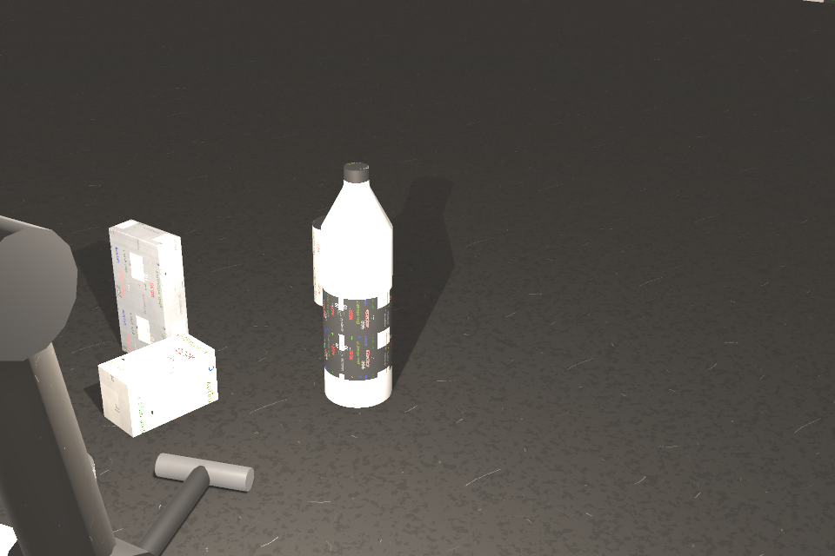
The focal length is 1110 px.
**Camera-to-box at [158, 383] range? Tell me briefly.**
135 cm.

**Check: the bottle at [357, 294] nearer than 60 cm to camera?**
no

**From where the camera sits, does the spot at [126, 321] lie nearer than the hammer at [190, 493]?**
no

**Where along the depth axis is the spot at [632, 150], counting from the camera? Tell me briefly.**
Around 236 cm.

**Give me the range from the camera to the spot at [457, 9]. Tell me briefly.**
About 363 cm from the camera.

